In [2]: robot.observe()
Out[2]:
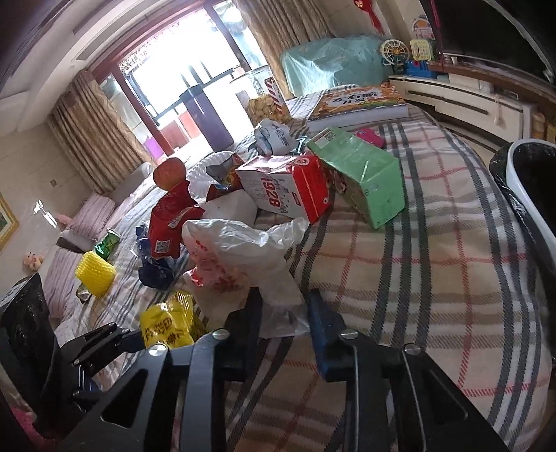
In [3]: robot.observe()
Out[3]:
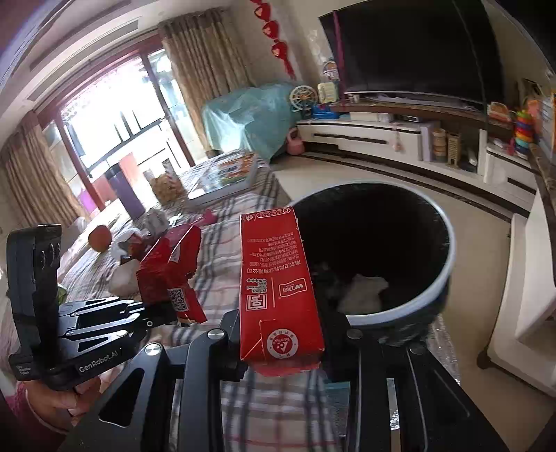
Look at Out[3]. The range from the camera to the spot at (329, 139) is 155.8 cm.
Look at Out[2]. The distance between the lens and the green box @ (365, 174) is 11.9 cm.
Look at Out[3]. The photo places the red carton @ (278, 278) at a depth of 9.2 cm.
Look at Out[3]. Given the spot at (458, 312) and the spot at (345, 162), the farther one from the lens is the spot at (345, 162).
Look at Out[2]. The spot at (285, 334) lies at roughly 11.7 cm from the camera.
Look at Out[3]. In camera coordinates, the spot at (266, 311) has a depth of 8.1 cm.
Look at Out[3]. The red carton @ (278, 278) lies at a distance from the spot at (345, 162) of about 162.2 cm.
